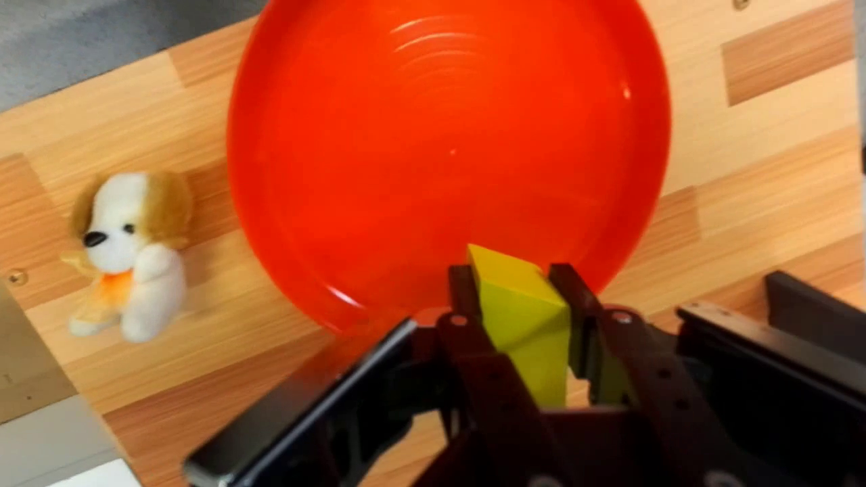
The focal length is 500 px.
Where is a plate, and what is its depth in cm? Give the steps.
Position in the image: (446, 149)
Endpoints: (228, 166), (666, 166)
Apparent size = 666 − 228 = 438 px
Physical size ≈ 18.4 cm
Distance = focal length × physical size ÷ apparent size = 500 × 18.4 ÷ 438 = 21.0 cm
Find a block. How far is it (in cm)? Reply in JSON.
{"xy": [521, 318], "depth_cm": 14.9}
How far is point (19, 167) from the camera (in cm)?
20.0
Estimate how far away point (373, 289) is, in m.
0.231
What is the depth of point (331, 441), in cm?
9.1
